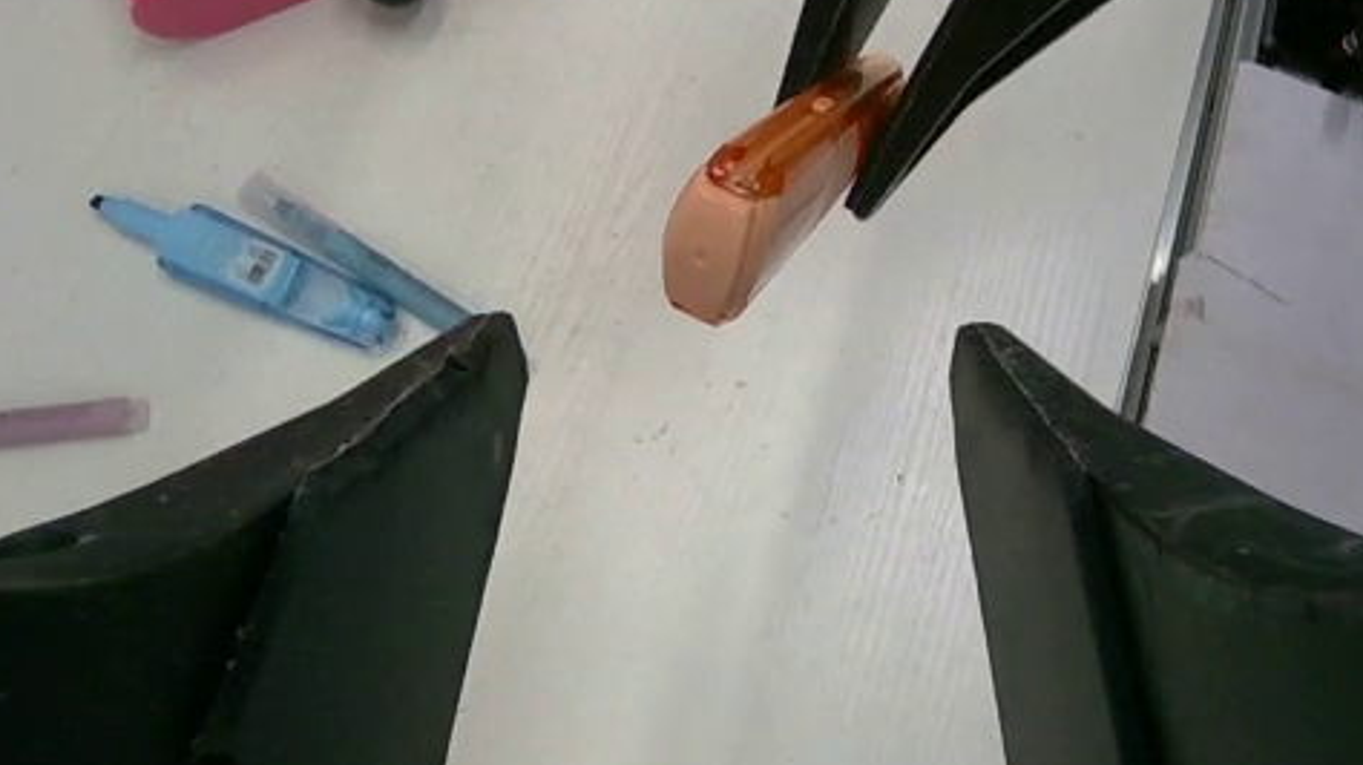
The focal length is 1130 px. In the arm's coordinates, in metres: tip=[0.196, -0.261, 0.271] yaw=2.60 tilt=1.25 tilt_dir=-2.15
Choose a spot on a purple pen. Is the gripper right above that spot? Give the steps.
Purple pen: pixel (107, 418)
Going straight down, the gripper lands at: (687, 532)
Gap right in the picture ≈ -0.195 m
Gap up in the picture ≈ 0.033 m
Picture right, in the arm's axes = (cos(yaw), sin(yaw)) = (cos(2.60), sin(2.60)) = (-0.857, 0.516)
Picture up, in the arm's axes = (-sin(yaw), cos(yaw)) = (-0.516, -0.857)
Move = gap right * picture right + gap up * picture up = -0.195 * (-0.857, 0.516) + 0.033 * (-0.516, -0.857) = (0.150, -0.129) m
Target = tip + move = (0.196, -0.261) + (0.150, -0.129) = (0.346, -0.390) m
Distance to move = sqrt(0.150^2 + (-0.129)^2) = 0.198 m
Lined up (within 0.02 m)? 0.198 >= 0.02, so no
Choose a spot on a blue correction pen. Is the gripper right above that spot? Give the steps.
Blue correction pen: pixel (202, 245)
Going straight down, the gripper lands at: (687, 532)
Gap right in the picture ≈ -0.171 m
Gap up in the picture ≈ 0.092 m
Picture right, in the arm's axes = (cos(yaw), sin(yaw)) = (cos(2.60), sin(2.60)) = (-0.857, 0.516)
Picture up, in the arm's axes = (-sin(yaw), cos(yaw)) = (-0.516, -0.857)
Move = gap right * picture right + gap up * picture up = -0.171 * (-0.857, 0.516) + 0.092 * (-0.516, -0.857) = (0.099, -0.167) m
Target = tip + move = (0.196, -0.261) + (0.099, -0.167) = (0.295, -0.428) m
Distance to move = sqrt(0.099^2 + (-0.167)^2) = 0.194 m
Lined up (within 0.02 m)? 0.194 >= 0.02, so no
